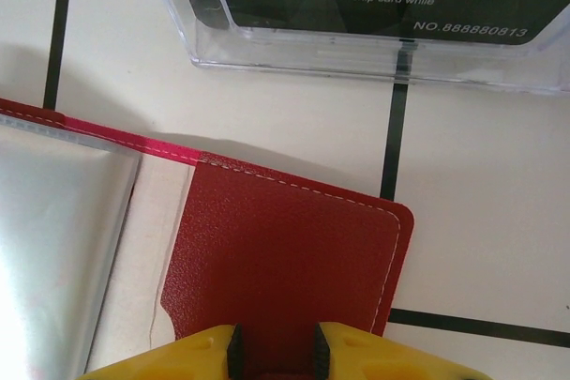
> How far does the hand need to go straight ahead to be even with the black credit card?
about 27 mm
> What direction, left or right, puts the gripper in line with the black credit card?
right
